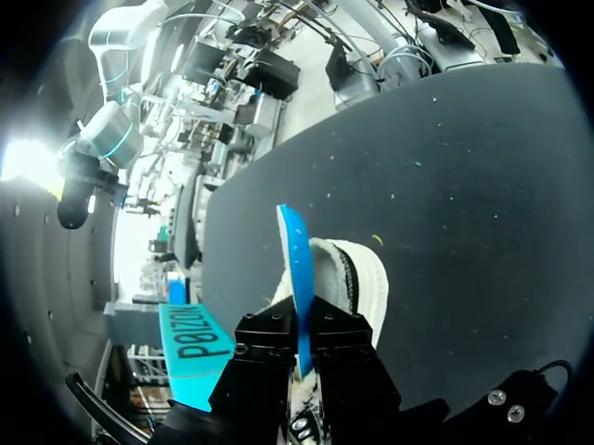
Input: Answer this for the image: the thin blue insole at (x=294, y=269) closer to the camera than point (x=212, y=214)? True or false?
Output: True.
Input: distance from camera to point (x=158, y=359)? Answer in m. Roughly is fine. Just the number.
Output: 2.38
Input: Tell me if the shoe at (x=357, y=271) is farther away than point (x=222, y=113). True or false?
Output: False.
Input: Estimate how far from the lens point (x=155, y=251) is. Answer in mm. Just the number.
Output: 3602
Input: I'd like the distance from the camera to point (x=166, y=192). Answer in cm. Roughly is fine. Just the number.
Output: 318
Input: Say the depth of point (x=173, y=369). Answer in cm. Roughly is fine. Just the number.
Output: 19
